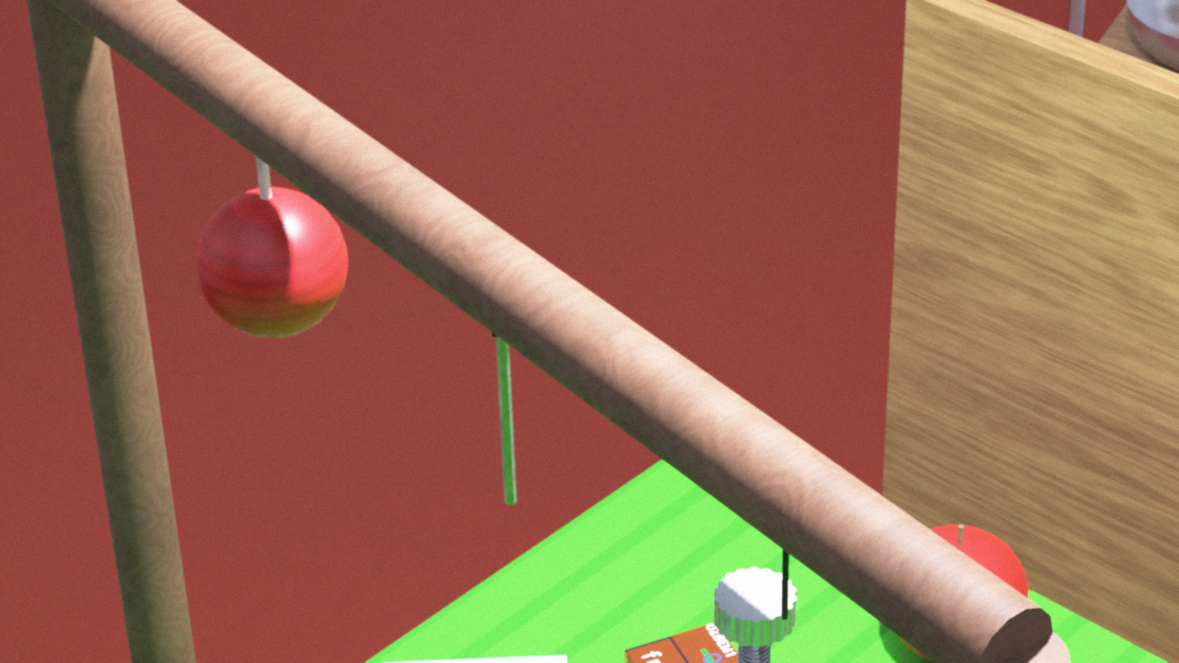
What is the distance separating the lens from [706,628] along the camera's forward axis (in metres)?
1.195

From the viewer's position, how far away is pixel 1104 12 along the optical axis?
10.892ft

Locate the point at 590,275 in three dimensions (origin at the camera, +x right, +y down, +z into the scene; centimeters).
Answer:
(0.1, -5.9, 287.3)

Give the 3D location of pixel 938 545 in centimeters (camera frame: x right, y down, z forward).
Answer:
(7.3, 4.5, 56.9)

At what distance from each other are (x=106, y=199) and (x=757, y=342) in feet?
6.351

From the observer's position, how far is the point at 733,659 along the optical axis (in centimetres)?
117.8

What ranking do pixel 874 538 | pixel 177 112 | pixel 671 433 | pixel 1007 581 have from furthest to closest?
pixel 177 112 > pixel 1007 581 > pixel 671 433 > pixel 874 538

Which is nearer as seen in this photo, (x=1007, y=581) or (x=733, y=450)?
(x=733, y=450)

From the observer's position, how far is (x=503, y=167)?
3.057 m

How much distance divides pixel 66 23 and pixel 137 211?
2205 millimetres

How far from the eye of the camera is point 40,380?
2.740 m

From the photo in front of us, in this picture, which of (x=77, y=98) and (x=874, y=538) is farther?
(x=77, y=98)

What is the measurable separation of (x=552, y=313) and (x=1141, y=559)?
2.815ft

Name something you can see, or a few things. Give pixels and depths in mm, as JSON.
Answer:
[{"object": "ball", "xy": [271, 263], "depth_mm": 754}]

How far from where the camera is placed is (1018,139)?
1369 mm

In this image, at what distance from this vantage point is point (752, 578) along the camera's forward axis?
2.080 feet

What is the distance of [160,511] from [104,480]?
0.073 feet

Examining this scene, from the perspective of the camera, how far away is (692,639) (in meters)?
1.189
